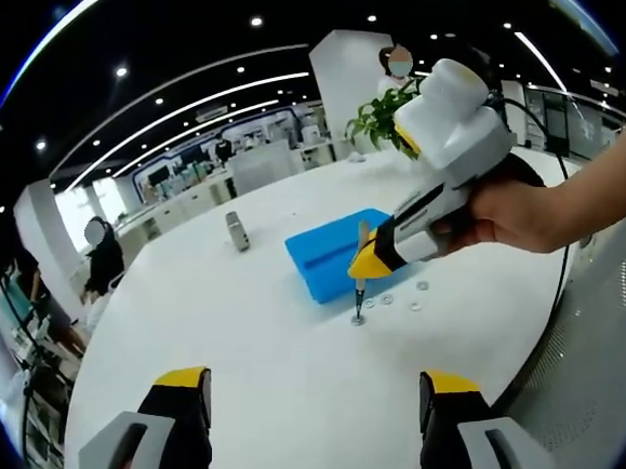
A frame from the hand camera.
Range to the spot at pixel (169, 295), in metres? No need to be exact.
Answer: 0.43 m.
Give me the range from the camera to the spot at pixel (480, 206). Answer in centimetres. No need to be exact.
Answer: 13 cm.
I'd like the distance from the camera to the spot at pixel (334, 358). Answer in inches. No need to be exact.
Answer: 9 in.
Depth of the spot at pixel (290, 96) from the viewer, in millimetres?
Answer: 4082 mm.
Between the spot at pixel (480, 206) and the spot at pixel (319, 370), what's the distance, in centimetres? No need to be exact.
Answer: 21 cm.
